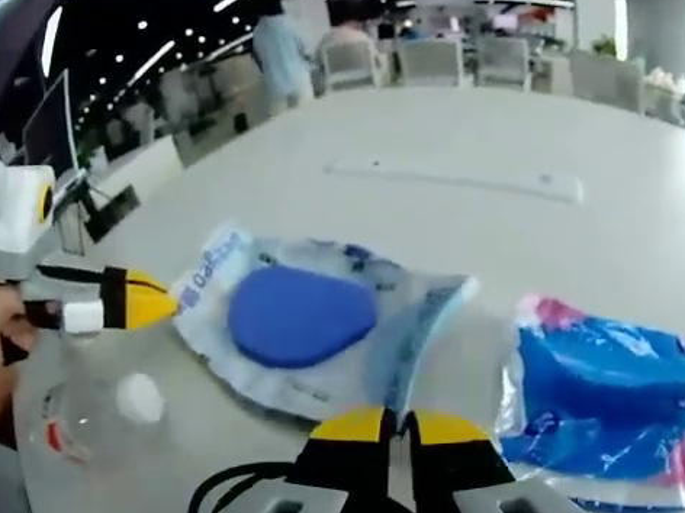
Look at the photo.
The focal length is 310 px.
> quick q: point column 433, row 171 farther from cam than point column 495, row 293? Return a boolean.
true
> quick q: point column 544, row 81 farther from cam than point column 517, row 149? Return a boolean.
true
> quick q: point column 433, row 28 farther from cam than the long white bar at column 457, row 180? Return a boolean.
true
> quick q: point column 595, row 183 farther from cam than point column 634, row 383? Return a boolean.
true
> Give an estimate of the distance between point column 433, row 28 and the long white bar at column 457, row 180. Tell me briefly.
Roughly 3055 mm.
